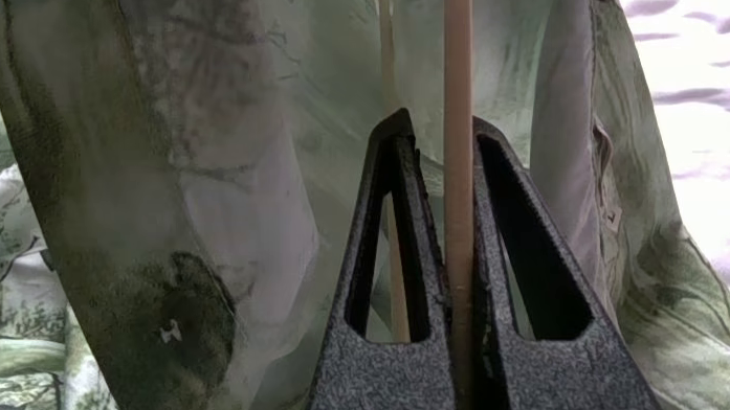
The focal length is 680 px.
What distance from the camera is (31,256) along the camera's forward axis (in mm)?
331

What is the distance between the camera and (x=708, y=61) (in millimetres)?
402

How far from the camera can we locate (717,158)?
0.350 meters

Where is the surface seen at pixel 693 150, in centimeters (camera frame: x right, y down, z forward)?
(17.8, -3.0, 35.7)

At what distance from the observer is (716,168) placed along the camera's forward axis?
346 mm

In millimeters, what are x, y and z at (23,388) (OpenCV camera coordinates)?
(-123, 66, 249)

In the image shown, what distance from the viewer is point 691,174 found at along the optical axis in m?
0.346

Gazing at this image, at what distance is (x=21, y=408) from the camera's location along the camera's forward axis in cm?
23.8

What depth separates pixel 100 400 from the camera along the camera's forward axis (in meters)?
0.231

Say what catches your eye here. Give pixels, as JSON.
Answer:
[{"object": "shirt", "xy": [152, 95]}]

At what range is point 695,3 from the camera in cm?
44.0
